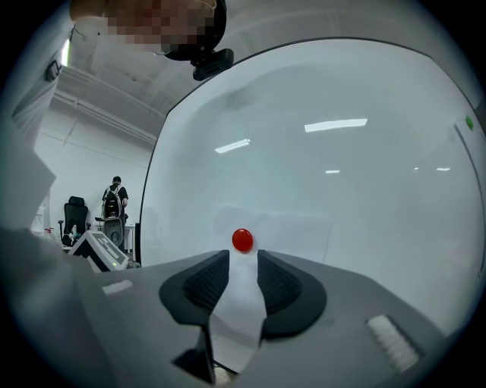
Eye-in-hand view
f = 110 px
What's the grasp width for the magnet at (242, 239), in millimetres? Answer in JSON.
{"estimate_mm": 28}
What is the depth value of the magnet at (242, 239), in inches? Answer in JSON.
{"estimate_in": 5.5}
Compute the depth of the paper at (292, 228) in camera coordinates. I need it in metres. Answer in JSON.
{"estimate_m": 0.118}
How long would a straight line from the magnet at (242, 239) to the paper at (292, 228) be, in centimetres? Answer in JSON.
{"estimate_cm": 6.3}
